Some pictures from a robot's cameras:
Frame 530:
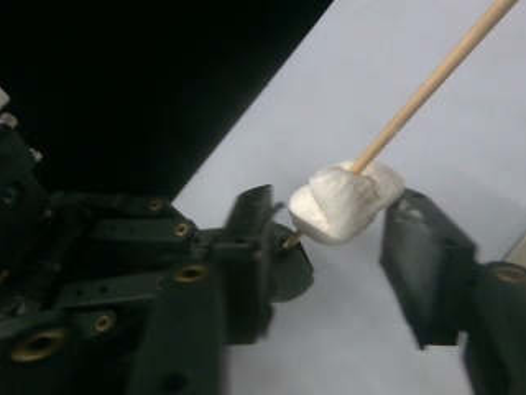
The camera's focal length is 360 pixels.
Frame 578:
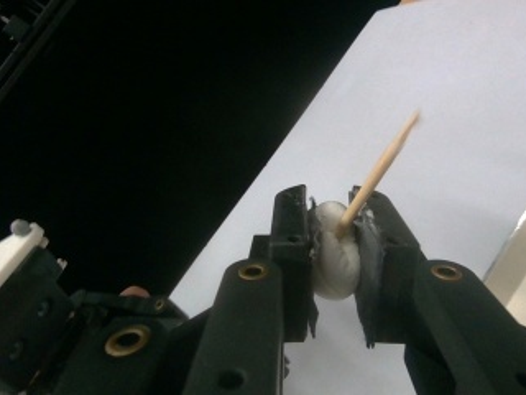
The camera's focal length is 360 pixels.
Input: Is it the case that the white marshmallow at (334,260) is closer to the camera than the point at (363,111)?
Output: Yes.
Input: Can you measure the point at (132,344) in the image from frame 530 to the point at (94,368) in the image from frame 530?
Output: 0.3in.
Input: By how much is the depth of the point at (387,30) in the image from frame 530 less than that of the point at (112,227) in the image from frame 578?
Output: 23.0in.
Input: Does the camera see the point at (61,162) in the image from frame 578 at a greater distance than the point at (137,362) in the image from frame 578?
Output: Yes.
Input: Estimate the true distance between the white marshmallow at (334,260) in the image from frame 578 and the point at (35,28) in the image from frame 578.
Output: 35.0in.
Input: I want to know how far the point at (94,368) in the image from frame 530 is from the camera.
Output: 2.4in.
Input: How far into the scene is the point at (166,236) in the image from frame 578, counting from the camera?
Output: 36.1in.
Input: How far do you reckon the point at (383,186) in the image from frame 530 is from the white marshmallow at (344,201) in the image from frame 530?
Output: 0.5in.
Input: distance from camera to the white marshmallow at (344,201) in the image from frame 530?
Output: 3.3in.
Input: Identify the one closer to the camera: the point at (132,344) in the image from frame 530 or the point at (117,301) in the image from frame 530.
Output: The point at (132,344) in the image from frame 530.
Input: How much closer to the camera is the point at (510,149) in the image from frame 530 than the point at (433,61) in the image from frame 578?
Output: 5.6in.
